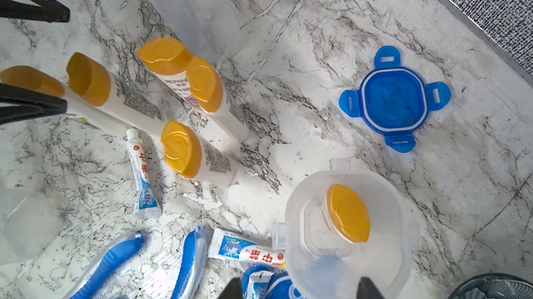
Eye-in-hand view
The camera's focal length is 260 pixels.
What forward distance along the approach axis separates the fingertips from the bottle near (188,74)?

15.0 cm along the approach axis.

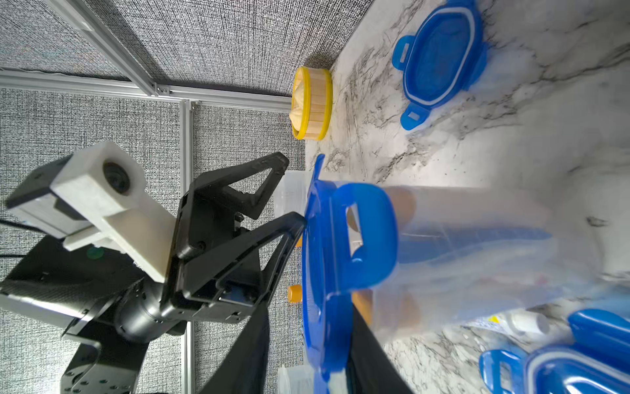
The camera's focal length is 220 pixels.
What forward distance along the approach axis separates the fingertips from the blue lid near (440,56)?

18.2 cm along the approach axis.

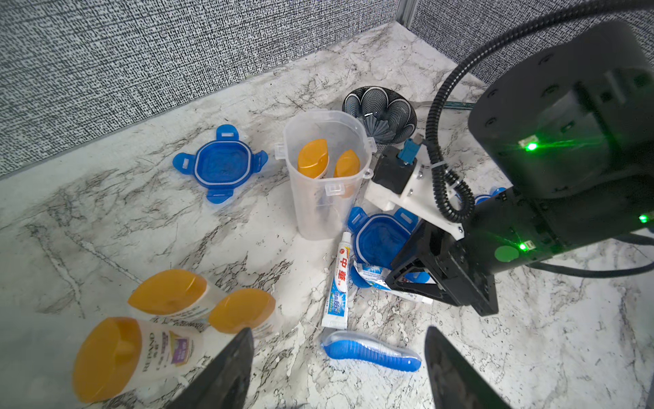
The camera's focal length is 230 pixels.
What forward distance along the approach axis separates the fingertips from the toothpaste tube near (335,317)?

11.3 cm along the approach axis.

